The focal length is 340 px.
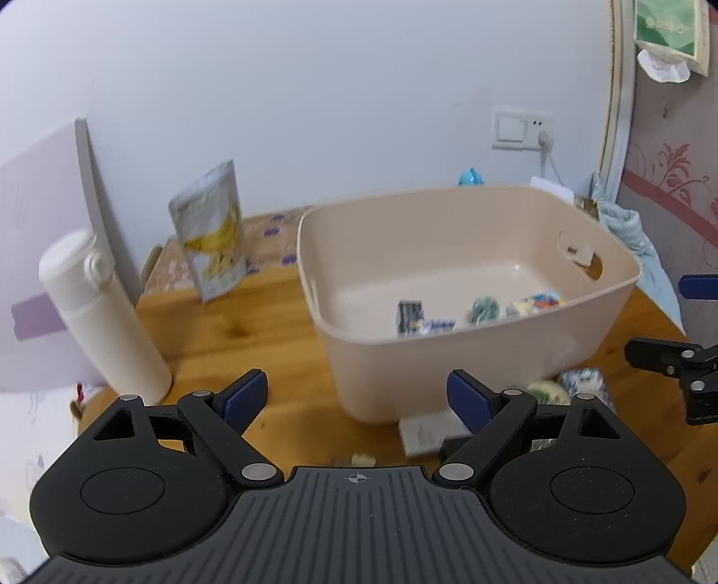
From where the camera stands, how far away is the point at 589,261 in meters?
0.418

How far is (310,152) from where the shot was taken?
0.565 meters

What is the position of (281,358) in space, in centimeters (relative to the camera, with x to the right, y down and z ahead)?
(-7.9, 6.7, 33.5)

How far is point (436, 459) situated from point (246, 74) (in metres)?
0.596

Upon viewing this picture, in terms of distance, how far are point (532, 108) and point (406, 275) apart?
53.4cm

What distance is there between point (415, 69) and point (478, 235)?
1.160 feet

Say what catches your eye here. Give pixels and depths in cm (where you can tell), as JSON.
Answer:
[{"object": "colourful packet", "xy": [536, 303]}, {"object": "beige plastic basket", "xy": [426, 373], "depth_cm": 21.3}, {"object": "banana-chip pouch", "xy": [211, 234], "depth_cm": 38.3}, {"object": "green cloth", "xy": [484, 310]}, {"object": "white bottle", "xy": [99, 315], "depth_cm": 21.1}, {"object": "flat grey box", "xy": [426, 434], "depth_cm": 24.4}]

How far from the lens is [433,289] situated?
0.400 meters

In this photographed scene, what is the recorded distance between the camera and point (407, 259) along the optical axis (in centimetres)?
39.6

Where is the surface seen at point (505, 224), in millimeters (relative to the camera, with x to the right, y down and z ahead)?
(188, -87, 392)

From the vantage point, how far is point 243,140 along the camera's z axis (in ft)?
1.713

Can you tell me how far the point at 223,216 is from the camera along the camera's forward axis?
394 millimetres

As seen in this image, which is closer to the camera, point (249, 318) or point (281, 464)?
point (281, 464)

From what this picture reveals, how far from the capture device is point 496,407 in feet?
0.329

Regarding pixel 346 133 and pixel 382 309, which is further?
pixel 346 133

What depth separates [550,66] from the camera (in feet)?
1.710

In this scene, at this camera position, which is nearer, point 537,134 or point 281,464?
point 281,464

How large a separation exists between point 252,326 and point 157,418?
0.299 m
